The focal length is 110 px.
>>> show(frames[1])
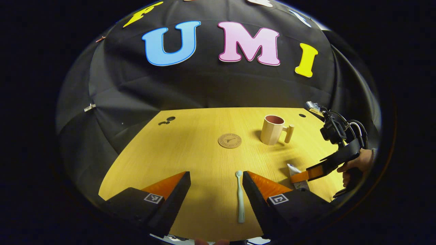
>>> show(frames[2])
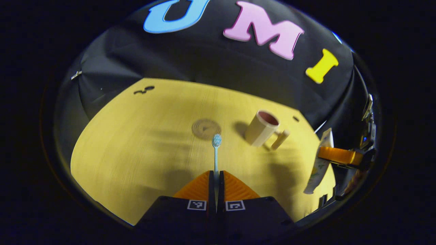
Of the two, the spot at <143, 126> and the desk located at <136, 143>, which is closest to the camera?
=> the desk located at <136, 143>
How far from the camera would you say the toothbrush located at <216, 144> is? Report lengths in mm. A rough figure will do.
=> about 167 mm
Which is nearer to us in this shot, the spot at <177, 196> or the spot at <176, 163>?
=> the spot at <177, 196>
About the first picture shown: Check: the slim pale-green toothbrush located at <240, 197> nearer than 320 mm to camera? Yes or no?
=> yes
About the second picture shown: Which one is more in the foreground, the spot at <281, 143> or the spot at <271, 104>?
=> the spot at <281, 143>
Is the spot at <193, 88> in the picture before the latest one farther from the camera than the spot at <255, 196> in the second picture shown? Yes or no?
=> yes
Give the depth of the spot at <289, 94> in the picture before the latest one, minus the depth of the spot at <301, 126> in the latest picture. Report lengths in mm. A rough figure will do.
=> 92 mm
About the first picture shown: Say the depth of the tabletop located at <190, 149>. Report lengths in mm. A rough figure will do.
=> about 373 mm
